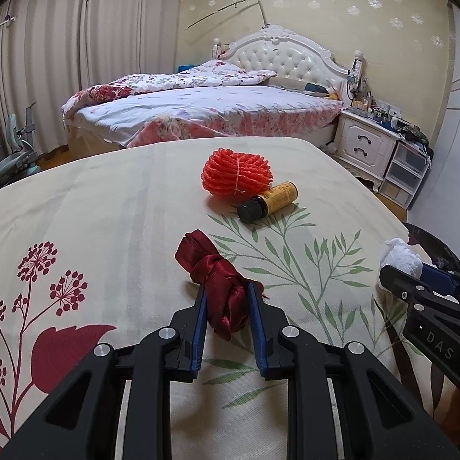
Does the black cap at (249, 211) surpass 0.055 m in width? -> No.
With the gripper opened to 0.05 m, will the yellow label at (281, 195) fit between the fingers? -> Yes.
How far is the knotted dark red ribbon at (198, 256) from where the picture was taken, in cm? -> 13.3 cm.
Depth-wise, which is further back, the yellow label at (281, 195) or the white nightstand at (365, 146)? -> The white nightstand.
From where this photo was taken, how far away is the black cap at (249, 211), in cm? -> 19.7 cm.
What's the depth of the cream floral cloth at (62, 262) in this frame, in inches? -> 6.3 in.
